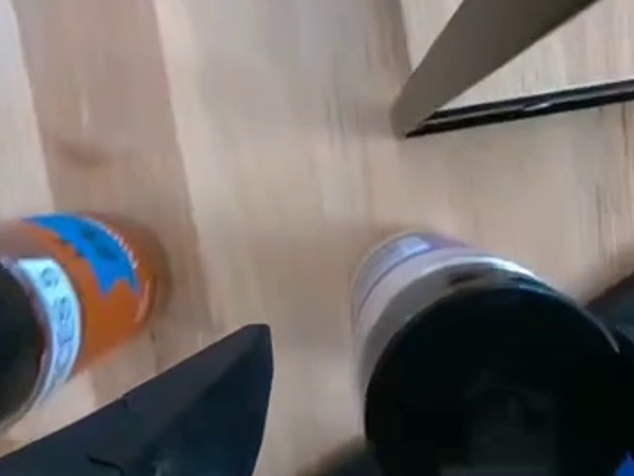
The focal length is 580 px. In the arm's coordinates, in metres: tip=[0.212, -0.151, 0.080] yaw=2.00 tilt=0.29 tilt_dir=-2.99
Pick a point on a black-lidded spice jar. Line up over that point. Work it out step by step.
Black-lidded spice jar: pixel (493, 398)
Where the gripper would land: (442, 346)
Offset right in the picture: about 0.004 m
Offset up in the picture: about -0.003 m
Picture right, in the arm's axes = (cos(yaw), sin(yaw)) = (cos(2.00), sin(2.00)) = (-0.416, 0.909)
Picture up, in the arm's axes = (-sin(yaw), cos(yaw)) = (-0.909, -0.416)
Move = offset right * picture right + offset up * picture up = 0.004 * (-0.416, 0.909) + (-0.003) * (-0.909, -0.416) = (0.001, 0.005) m
Target = tip + move = (0.212, -0.151) + (0.001, 0.005) = (0.213, -0.146) m
Distance to move = sqrt(0.001^2 + 0.005^2) = 0.005 m
Already lined up (within 0.02 m)? 0.005 < 0.02, so yes
